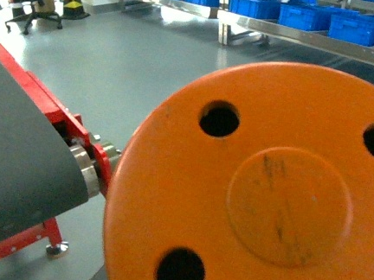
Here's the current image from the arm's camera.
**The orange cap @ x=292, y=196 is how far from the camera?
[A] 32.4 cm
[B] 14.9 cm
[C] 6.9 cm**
C

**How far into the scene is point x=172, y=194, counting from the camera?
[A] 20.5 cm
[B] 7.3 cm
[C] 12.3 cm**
B

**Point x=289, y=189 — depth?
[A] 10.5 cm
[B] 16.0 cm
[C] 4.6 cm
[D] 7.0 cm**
D

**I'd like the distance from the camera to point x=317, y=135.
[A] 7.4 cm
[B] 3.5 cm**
A

